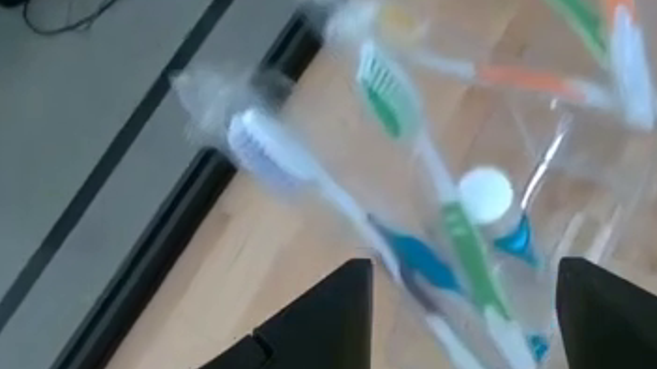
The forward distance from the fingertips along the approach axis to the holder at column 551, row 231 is 186 mm.
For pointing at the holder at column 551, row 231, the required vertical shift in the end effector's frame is down.
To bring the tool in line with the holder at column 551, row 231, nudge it right.
